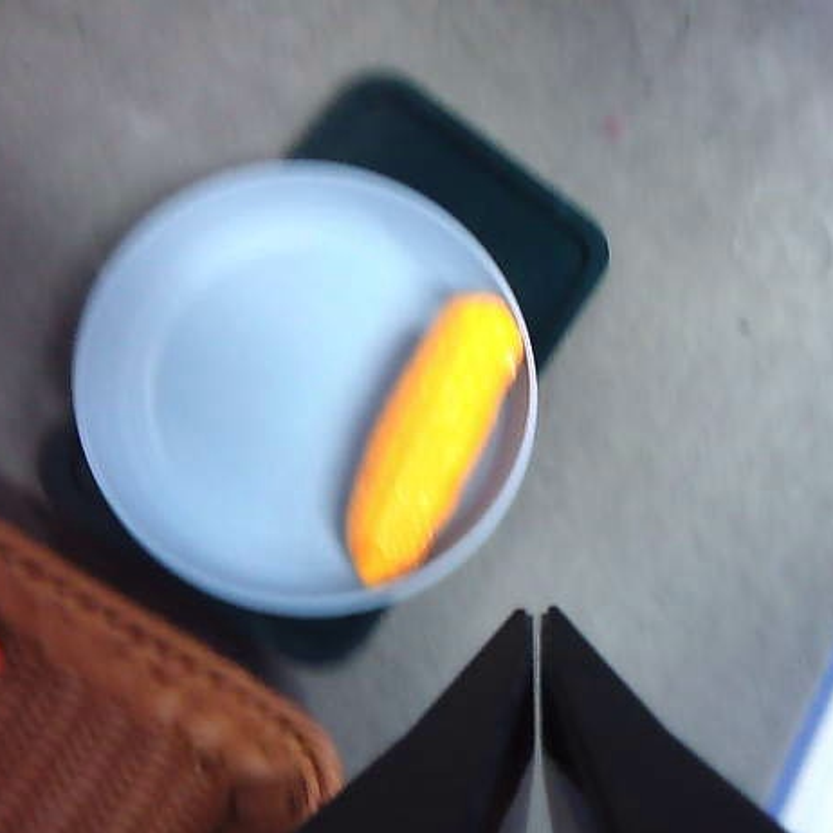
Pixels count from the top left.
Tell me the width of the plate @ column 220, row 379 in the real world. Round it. roughly 20 centimeters
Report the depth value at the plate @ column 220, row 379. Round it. Somewhere near 39 centimeters.
